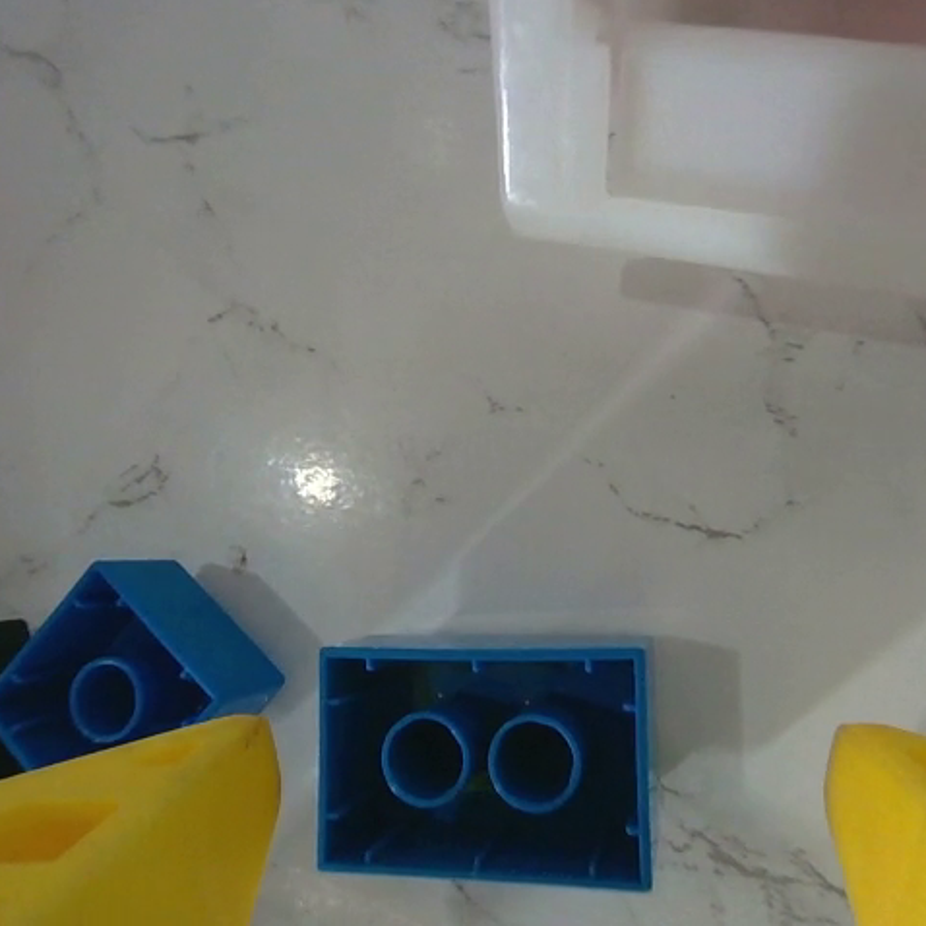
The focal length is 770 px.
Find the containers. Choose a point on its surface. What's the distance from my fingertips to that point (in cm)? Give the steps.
Where the fingertips would meet: at (552, 761), depth ≈ 9.3 cm
Containers: at (859, 159), depth ≈ 8.9 cm
Ahead = object depth − fingertip depth = 8.9 − 9.3 = -0.4 cm
Right of the fingertips ≈ 3.6 cm
Down from the fingertips ≈ -7.2 cm
Total distance = √(ahead² + right² + down²) = √((-0.4)² + 3.6² + (-7.2)²) = 8.1 cm
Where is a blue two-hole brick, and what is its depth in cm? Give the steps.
Position in the image: (485, 762)
Opposite edges: (318, 767), (651, 767)
Apparent size = 651 − 318 = 333 px
Real size ≈ 4.8 cm
Distance from the camera = focal length × real size ÷ apparent size = 770 × 4.8 ÷ 333 = 11.1 cm
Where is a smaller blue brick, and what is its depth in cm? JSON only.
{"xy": [124, 682], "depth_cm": 12.4}
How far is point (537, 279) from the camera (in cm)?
13.6
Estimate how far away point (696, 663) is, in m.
0.124
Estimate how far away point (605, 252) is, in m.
0.134
